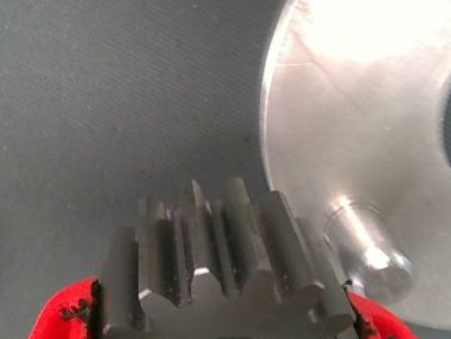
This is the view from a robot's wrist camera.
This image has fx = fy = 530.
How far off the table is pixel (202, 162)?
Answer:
0.00 metres
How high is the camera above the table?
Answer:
0.13 metres
